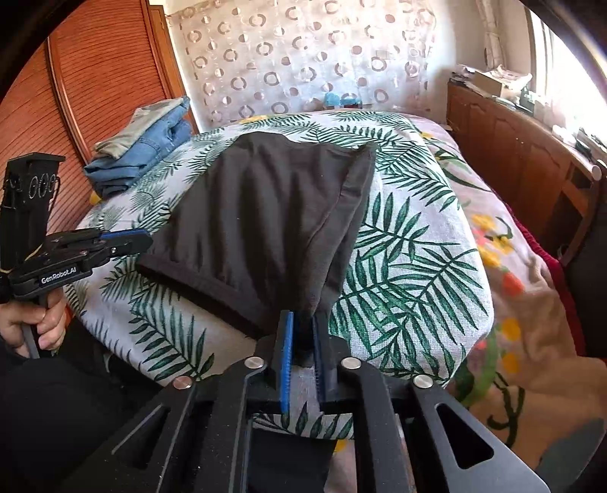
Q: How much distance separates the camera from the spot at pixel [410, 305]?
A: Approximately 12.7 centimetres.
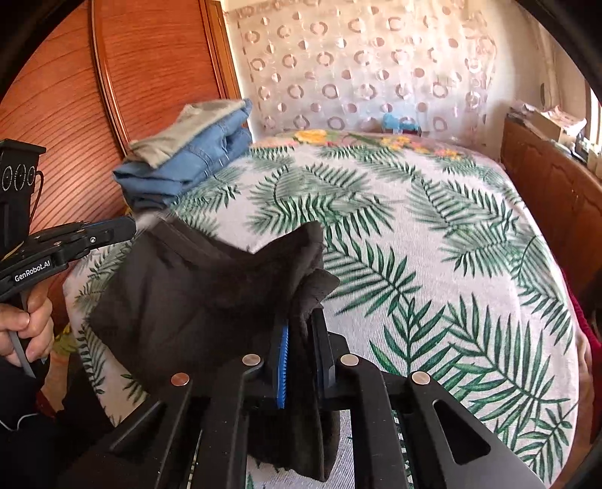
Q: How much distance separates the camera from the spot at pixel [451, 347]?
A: Approximately 12.6 centimetres.
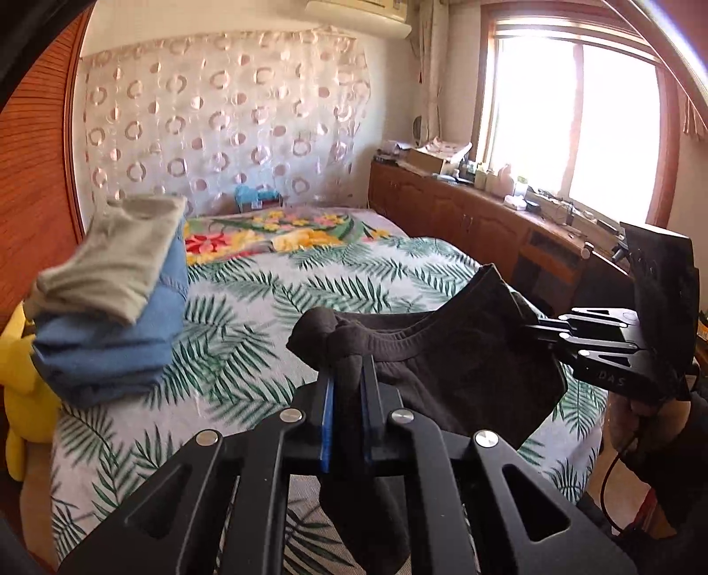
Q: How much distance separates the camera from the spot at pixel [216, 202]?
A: Approximately 176.5 centimetres.
